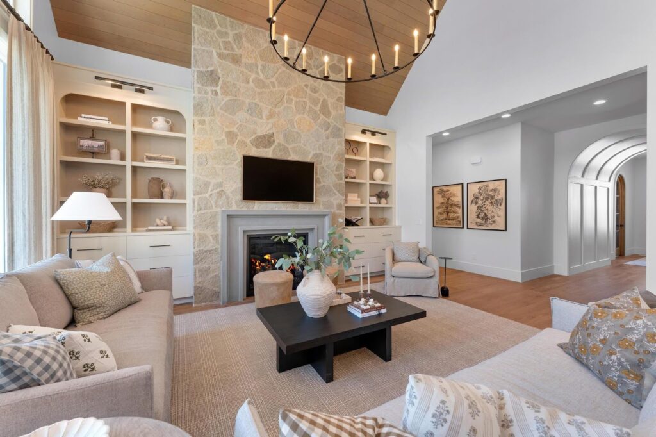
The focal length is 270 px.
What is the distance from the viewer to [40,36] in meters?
2.90

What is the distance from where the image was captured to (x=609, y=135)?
4617mm

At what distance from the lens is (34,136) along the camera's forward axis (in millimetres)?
2322

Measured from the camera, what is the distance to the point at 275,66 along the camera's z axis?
4000 millimetres

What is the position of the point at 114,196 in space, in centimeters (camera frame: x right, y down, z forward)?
(-280, -29, 356)

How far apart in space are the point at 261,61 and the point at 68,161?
2771 millimetres

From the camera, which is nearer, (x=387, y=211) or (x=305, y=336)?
(x=305, y=336)

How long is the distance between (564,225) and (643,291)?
4.49 meters

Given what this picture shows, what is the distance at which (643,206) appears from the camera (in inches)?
291

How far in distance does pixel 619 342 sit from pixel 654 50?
2923 mm

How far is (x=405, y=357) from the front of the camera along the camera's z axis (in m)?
2.20

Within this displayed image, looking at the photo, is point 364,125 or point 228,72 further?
point 364,125

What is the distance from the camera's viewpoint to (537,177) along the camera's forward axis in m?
4.93

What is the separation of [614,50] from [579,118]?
2.20 metres

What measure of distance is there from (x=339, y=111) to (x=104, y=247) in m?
3.77

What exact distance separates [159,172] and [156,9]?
2.02 meters

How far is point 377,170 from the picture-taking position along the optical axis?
546 cm

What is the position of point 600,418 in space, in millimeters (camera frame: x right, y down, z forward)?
(1062, 780, 1056)

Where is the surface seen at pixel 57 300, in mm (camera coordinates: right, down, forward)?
(-1576, 480, 1581)

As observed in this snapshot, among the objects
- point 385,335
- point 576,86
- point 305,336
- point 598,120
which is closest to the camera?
point 305,336

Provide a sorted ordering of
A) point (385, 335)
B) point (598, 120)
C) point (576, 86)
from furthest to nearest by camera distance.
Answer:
point (598, 120)
point (576, 86)
point (385, 335)

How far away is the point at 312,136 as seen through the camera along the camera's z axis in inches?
169

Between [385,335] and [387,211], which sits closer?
[385,335]
